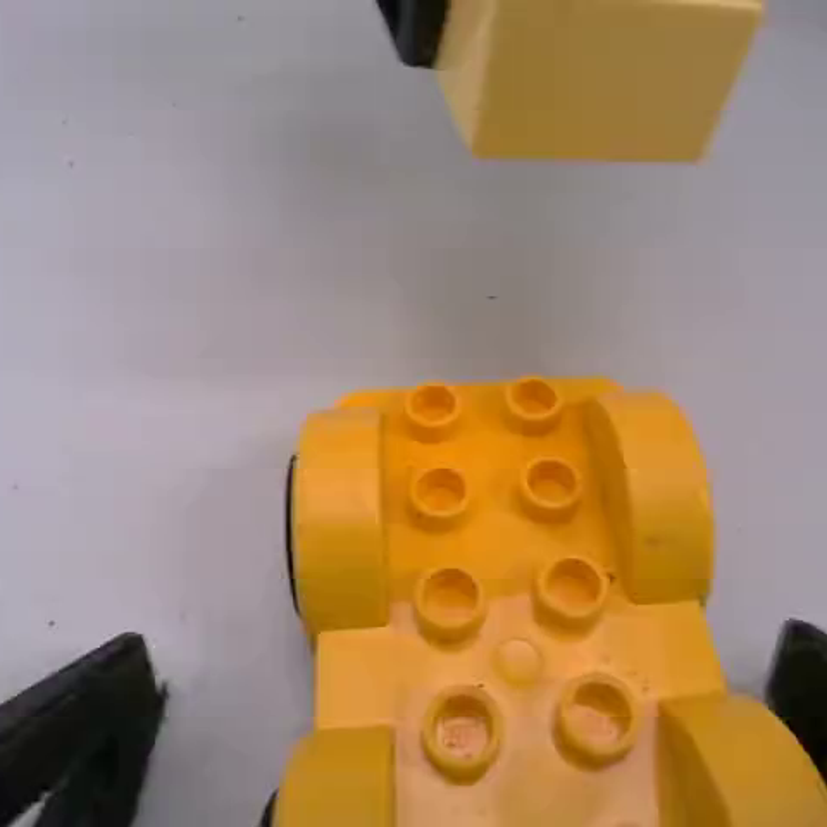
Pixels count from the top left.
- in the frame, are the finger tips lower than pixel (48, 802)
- No.
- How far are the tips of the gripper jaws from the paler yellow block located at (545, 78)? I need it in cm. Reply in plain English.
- Distance is 7.6 cm.
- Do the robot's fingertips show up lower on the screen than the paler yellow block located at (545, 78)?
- Yes.
